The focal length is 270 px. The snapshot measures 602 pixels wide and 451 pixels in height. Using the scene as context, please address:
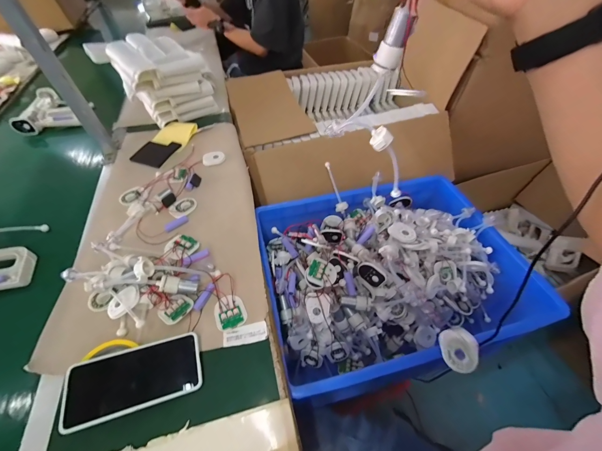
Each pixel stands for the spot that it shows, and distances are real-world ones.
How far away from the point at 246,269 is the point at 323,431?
0.354m

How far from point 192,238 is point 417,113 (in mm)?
787

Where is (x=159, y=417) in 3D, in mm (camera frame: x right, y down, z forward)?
(-190, 257, 355)

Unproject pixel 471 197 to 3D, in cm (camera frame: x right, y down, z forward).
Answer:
(93.7, -15.5, 145.7)

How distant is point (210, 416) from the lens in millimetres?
377

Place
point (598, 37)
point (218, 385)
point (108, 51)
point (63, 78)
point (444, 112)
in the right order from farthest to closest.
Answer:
point (444, 112)
point (108, 51)
point (63, 78)
point (218, 385)
point (598, 37)

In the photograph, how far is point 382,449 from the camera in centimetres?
46.5

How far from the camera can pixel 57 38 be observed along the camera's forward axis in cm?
130.9

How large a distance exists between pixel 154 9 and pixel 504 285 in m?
2.170

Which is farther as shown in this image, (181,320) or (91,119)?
(91,119)

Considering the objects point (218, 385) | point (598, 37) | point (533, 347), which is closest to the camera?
point (598, 37)

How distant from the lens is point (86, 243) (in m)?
0.513

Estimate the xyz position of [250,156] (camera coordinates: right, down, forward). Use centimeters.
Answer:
(-14.4, -19.6, 75.2)

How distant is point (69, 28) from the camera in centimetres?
139.0

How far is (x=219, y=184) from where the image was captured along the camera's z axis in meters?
0.624

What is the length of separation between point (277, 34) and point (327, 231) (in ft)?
3.413

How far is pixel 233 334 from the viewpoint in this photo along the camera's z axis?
0.425m

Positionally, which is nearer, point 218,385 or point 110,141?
point 218,385

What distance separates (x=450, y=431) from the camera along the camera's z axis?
1000mm

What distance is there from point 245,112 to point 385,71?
0.709m

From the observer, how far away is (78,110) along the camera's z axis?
61.4cm

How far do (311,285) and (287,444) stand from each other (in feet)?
0.803

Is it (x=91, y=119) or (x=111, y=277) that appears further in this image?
(x=91, y=119)
